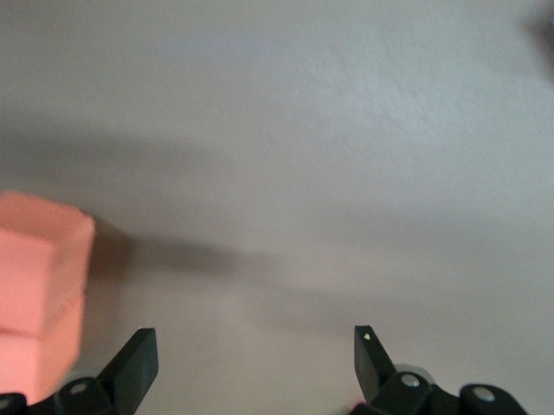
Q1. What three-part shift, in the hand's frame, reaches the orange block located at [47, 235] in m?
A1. 0.126 left / 0.040 up / 0.039 forward

